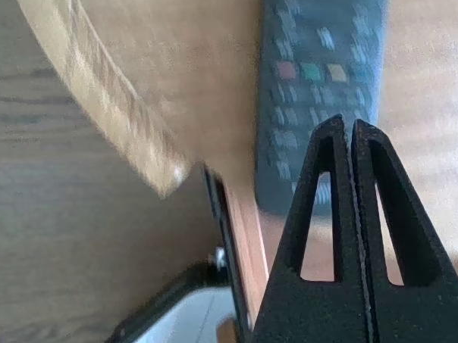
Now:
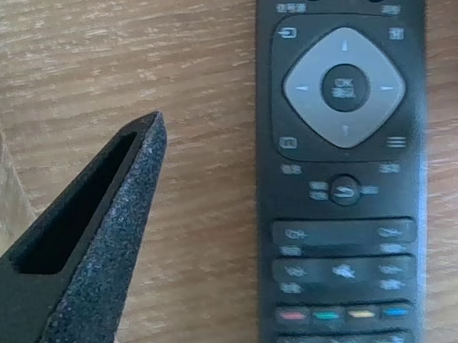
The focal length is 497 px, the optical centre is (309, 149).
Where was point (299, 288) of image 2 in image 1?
[294, 48]
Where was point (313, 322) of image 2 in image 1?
[303, 76]
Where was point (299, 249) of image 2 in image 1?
[293, 17]
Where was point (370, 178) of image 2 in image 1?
out of view
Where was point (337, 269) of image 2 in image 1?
[320, 31]
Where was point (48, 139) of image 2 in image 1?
out of view
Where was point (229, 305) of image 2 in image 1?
[230, 75]
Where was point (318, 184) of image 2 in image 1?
out of view
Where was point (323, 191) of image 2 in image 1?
out of view
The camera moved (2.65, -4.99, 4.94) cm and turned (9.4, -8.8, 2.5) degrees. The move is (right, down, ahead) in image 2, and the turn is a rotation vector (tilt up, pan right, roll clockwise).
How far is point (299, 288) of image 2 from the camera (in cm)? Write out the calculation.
In image 1: (294, 48)
Lens distortion: small
Corrected for the turn = (294, 48) rotated by (-9.4, 8.8, -2.5) degrees = (368, 130)
Parallax in y = 130 - 288 = -158 px
Pixels from centre = 130 - 149 = -19 px
Depth = (focal length * move down - pixels from centre * move ahead) / parallax = (497 * (-4.99) - (-19) * 4.94) / (-158) = (-2480.03 - (-93.86)) / (-158) = -2386.17 / (-158) = 15.1 cm
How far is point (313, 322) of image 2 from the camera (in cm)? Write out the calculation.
In image 1: (303, 76)
Lens distortion: small
Corrected for the turn = (303, 76) rotated by (-9.4, 8.8, -2.5) degrees = (378, 157)
Parallax in y = 157 - 322 = -165 px
Pixels from centre = 157 - 149 = 8 px
Depth = (focal length * move down - pixels from centre * move ahead) / parallax = (497 * (-4.99) - 8 * 4.94) / (-165) = (-2480.03 - 39.52) / (-165) = -2519.55 / (-165) = 15.3 cm
